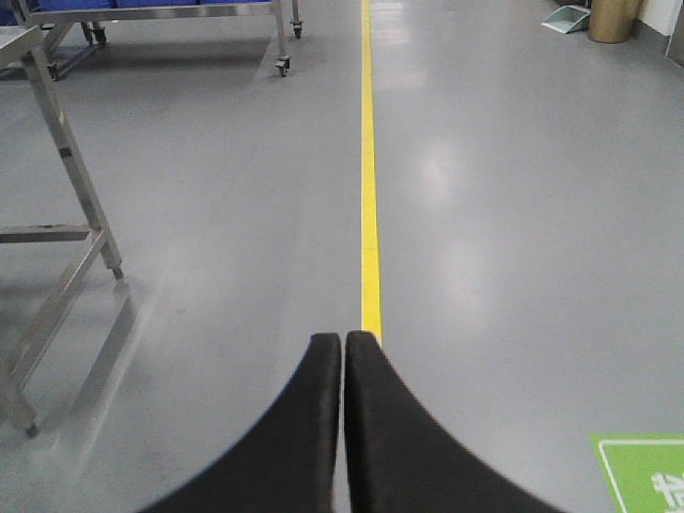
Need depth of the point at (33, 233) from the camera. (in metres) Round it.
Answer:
1.58 m.
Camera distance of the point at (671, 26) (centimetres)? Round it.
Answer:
297 cm.
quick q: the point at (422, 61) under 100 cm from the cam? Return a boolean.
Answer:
False
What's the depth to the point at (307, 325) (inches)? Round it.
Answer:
59 in.
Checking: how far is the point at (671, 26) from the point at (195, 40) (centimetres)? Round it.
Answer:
299 cm.
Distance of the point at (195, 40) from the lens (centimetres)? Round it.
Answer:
375 cm.
